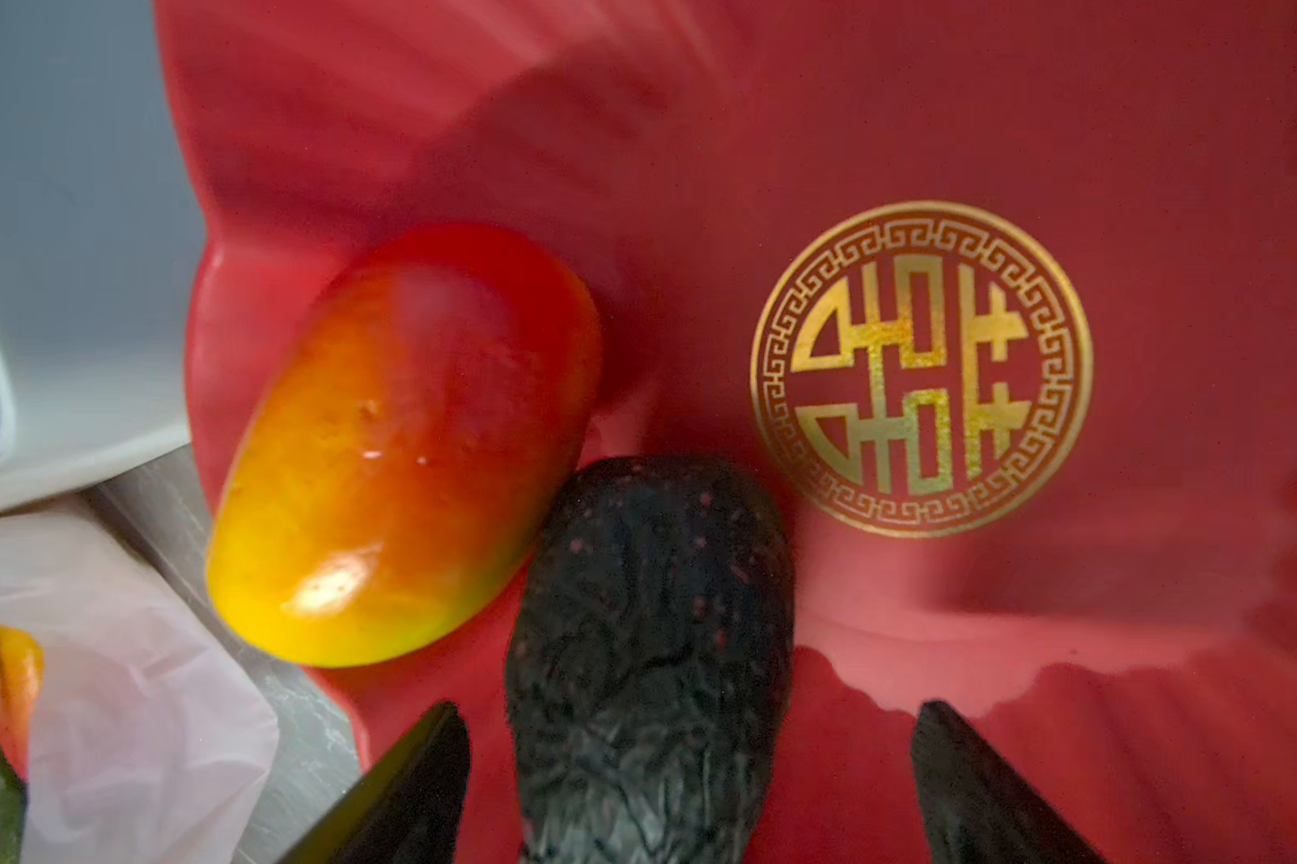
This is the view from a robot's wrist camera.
(1) Between the glossy yellow-red mango @ [411, 446] and the red dish @ [1188, 604], how far is it?
Solution: 13.2 cm
(2) What's the camera depth reading for the red dish @ [1188, 604]?
Solution: 9.5 cm
(3) How long is the glossy yellow-red mango @ [411, 446] in reality?
Solution: 7.6 cm
